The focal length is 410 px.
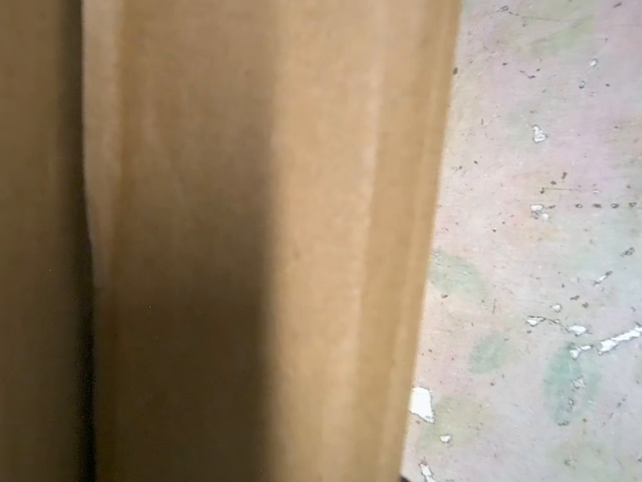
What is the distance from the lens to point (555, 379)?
0.697 feet

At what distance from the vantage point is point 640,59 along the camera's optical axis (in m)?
0.201

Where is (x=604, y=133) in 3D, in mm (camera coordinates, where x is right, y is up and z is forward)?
(115, 42, 205)

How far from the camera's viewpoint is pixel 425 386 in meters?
0.224

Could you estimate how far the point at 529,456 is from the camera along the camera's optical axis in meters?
0.216

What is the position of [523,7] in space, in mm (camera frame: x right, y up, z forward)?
(85, 95, 209)

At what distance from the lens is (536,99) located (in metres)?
0.209

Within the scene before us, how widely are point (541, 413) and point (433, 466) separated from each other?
56 millimetres

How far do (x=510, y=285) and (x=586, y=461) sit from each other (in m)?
0.079

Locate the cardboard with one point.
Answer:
(237, 236)

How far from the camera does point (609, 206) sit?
20.6 centimetres

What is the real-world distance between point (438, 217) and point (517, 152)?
0.042 meters

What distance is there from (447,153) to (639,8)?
0.274 feet

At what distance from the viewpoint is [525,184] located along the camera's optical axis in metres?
0.212

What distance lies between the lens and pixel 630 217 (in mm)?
204
